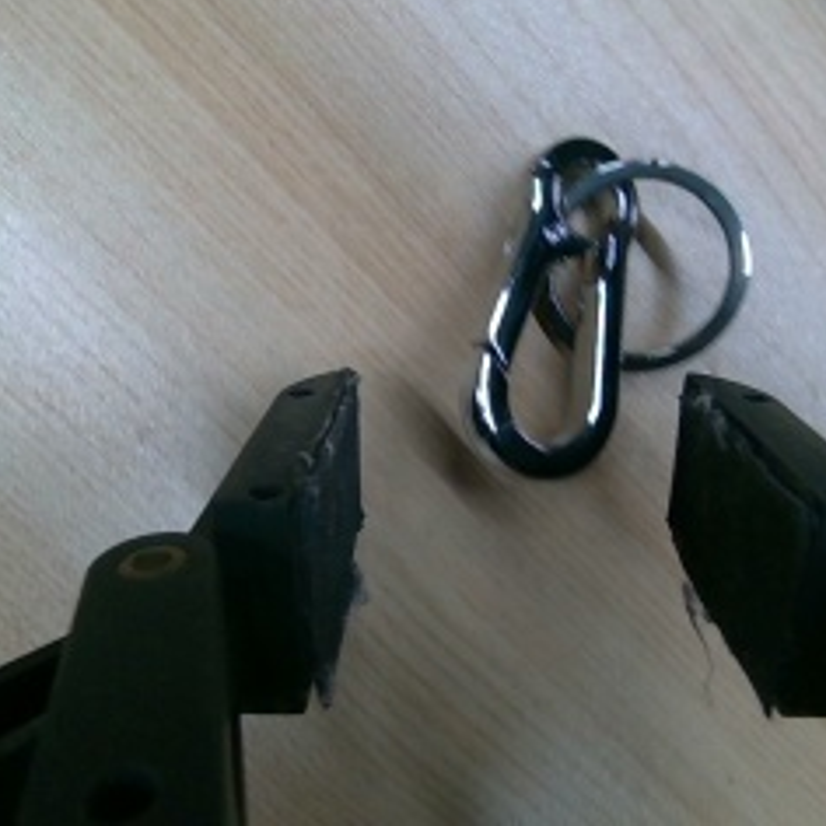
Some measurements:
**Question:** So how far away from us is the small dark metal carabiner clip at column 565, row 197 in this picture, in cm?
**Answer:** Around 10.8 cm.

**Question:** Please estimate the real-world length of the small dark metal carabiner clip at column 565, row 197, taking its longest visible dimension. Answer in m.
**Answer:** Around 0.049 m.

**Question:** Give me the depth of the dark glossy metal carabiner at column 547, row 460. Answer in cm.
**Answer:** Around 10.9 cm.

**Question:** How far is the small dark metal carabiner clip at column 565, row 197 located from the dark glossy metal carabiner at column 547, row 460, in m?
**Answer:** Around 0.037 m.

